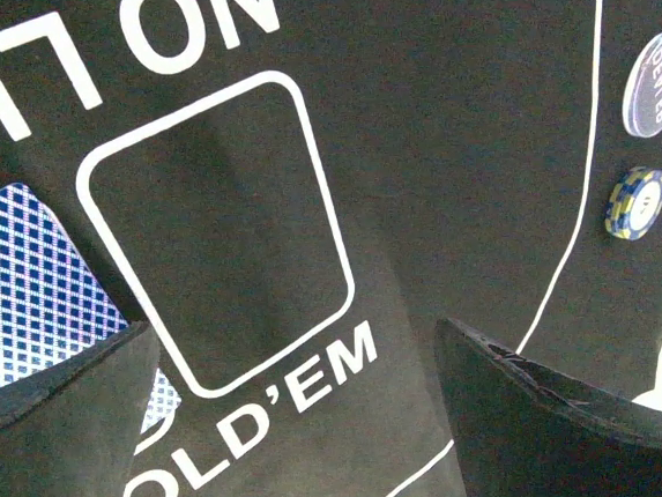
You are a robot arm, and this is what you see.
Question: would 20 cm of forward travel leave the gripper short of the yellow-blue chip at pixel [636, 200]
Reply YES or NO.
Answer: NO

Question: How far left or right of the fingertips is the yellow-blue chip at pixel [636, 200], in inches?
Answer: Probably 7 in to the right.

